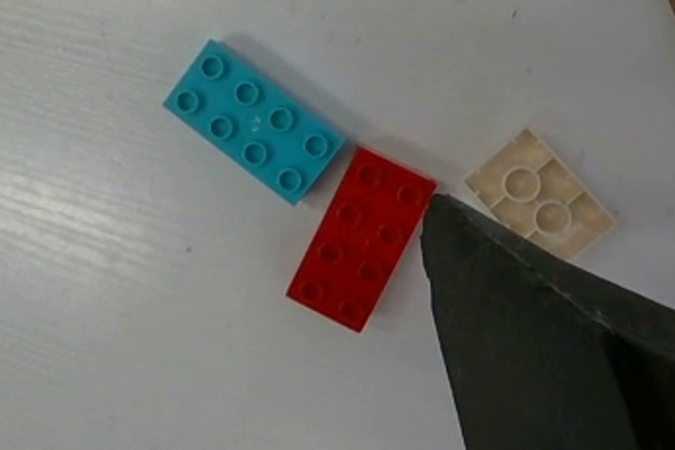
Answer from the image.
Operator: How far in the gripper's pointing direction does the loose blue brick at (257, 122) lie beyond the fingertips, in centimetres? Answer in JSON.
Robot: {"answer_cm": 10}
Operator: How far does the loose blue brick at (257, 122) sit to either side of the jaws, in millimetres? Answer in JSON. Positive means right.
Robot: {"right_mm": 16}
